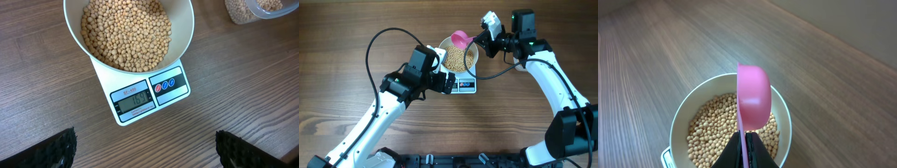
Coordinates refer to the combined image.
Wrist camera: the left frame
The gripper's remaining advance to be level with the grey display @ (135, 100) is 15.4 cm.
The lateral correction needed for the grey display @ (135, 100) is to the left.
